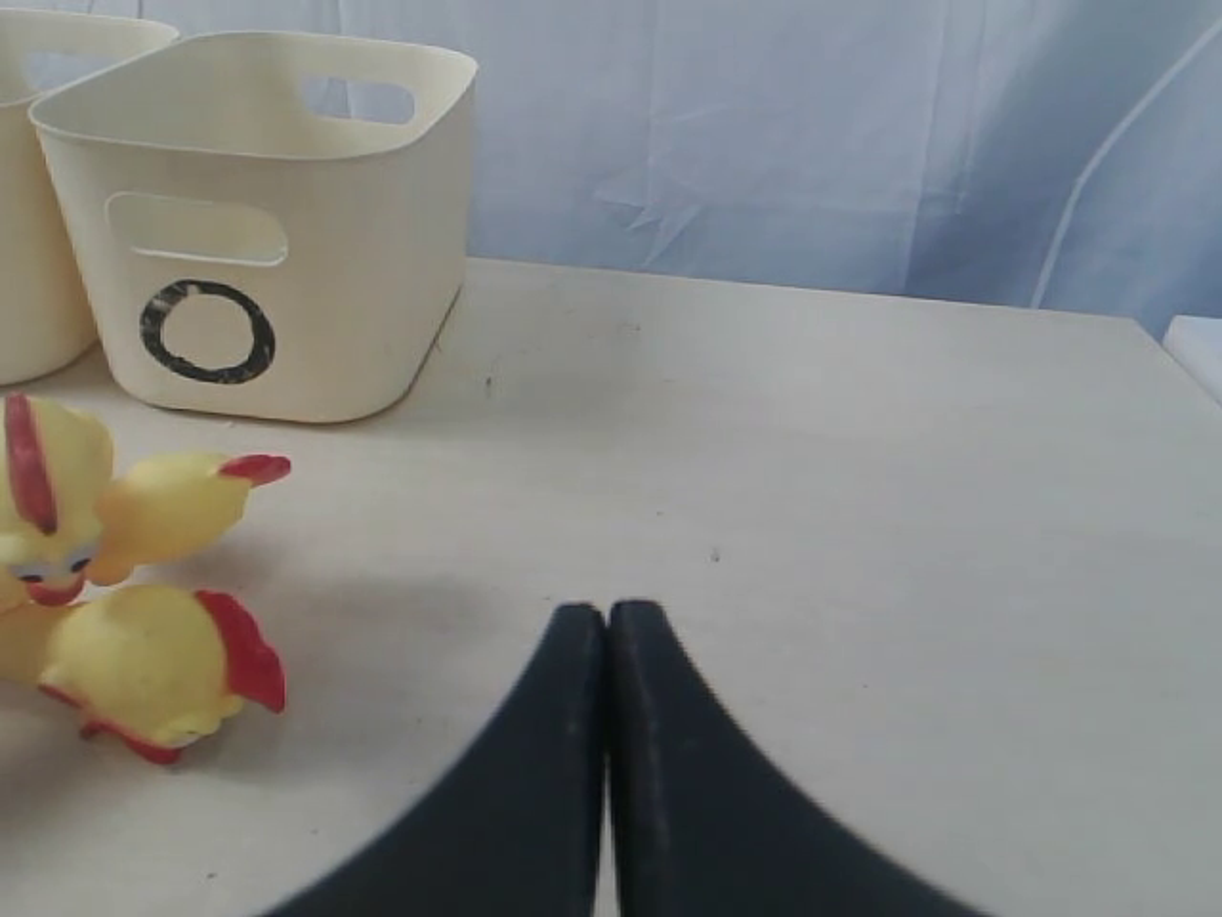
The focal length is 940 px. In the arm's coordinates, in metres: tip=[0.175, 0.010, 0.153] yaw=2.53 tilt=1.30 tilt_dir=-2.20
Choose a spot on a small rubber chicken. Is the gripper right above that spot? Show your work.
Small rubber chicken: pixel (155, 663)
Where the gripper would land: below the picture
Error right in the picture: about -0.125 m
Error up in the picture: about 0.117 m
Picture right, in the arm's axes = (cos(yaw), sin(yaw)) = (cos(2.53), sin(2.53)) = (-0.819, 0.574)
Picture up, in the arm's axes = (-sin(yaw), cos(yaw)) = (-0.574, -0.819)
Move = error right * picture right + error up * picture up = -0.125 * (-0.819, 0.574) + 0.117 * (-0.574, -0.819) = (0.035, -0.168) m
New position = tip + move = (0.175, 0.010) + (0.035, -0.168) = (0.210, -0.158) m
Distance to move = sqrt(0.035^2 + (-0.168)^2) = 0.172 m
Lined up (within 0.02 m)? 0.172 >= 0.02, so no
